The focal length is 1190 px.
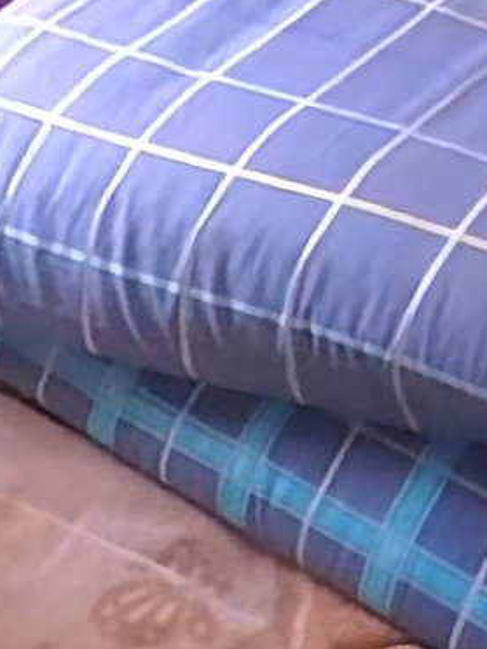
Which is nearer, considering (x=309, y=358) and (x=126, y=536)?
(x=309, y=358)

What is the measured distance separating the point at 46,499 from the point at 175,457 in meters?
0.13

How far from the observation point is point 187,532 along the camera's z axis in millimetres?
1121

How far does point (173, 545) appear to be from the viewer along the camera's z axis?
1111 millimetres

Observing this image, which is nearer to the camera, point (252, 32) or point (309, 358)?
point (309, 358)

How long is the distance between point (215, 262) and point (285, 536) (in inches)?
10.48

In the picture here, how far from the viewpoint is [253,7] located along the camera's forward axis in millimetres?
1221

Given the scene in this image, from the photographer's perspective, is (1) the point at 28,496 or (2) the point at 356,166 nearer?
(2) the point at 356,166

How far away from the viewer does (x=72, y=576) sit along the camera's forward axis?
1085 mm

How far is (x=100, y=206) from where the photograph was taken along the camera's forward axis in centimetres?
105.9

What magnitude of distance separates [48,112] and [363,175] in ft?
1.07

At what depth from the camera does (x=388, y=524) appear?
100.6cm

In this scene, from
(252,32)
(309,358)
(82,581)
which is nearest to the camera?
(309,358)

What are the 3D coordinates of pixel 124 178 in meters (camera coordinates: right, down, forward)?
(-0.103, -0.128, 1.056)

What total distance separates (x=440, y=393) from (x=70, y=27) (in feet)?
1.86

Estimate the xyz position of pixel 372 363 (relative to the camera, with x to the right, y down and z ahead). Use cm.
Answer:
(10.2, 3.1, 93.4)

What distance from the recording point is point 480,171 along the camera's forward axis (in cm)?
99.0

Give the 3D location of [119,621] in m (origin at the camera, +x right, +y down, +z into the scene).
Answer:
(-0.103, 0.252, 1.046)

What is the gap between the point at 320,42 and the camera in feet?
3.80

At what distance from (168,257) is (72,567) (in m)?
0.29

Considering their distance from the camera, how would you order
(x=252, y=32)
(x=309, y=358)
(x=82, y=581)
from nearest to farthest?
(x=309, y=358) → (x=82, y=581) → (x=252, y=32)

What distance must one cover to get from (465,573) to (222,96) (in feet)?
1.56

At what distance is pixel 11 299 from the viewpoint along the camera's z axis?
111.6cm
